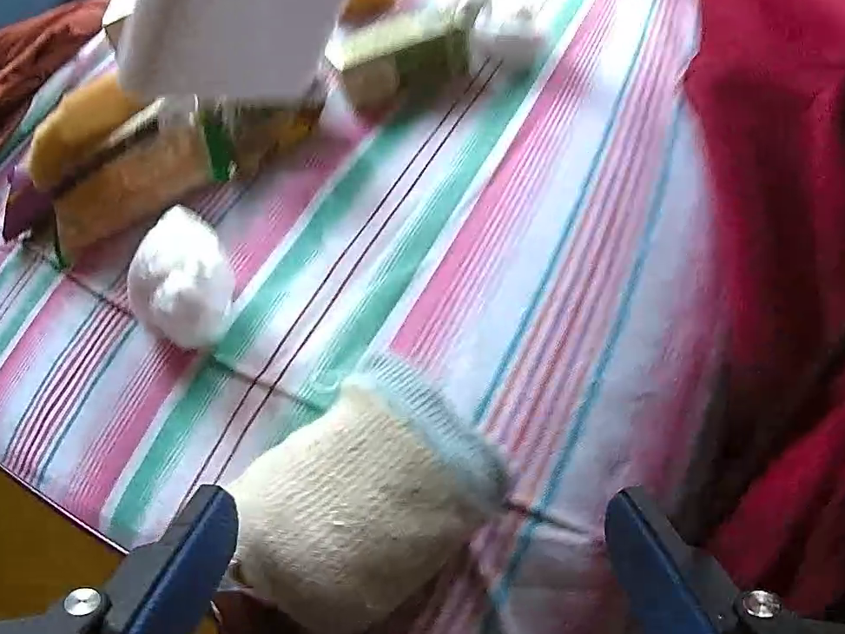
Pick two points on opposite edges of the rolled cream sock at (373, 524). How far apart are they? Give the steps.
Real span ≈ 5.4 cm
Edge pixels: (290, 434), (427, 582)
Span in pixels = sqrt((427 - 290)^2 + (582 - 434)^2) = 202 px
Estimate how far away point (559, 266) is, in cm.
19.7
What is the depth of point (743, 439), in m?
0.168
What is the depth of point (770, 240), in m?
0.164
